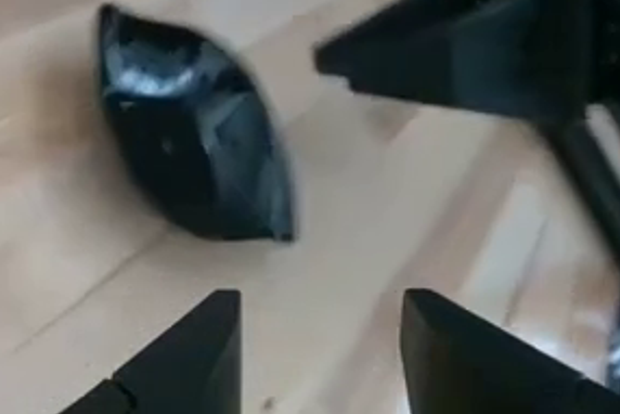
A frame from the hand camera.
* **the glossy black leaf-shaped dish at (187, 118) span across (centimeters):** 5.6
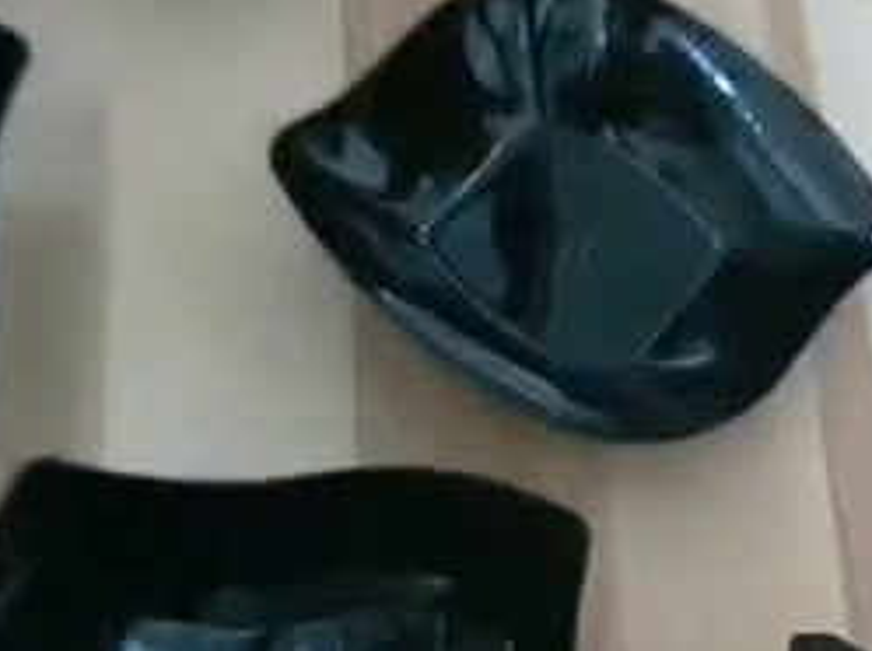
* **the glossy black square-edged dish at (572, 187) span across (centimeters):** 8.9
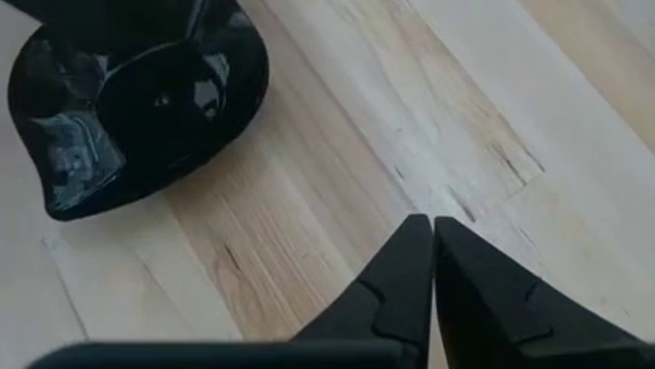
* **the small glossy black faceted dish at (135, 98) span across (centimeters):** 5.4
